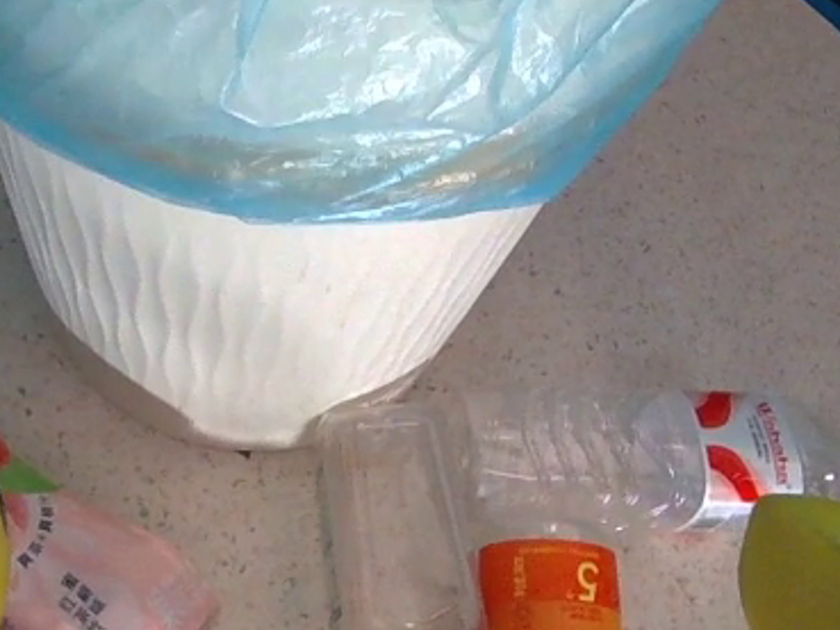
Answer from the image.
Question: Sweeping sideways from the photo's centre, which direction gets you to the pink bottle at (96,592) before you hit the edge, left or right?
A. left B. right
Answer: A

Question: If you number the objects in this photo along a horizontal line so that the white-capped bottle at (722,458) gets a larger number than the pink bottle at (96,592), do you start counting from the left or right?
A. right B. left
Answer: B

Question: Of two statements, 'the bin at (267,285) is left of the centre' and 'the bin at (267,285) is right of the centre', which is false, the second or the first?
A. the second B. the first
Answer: A

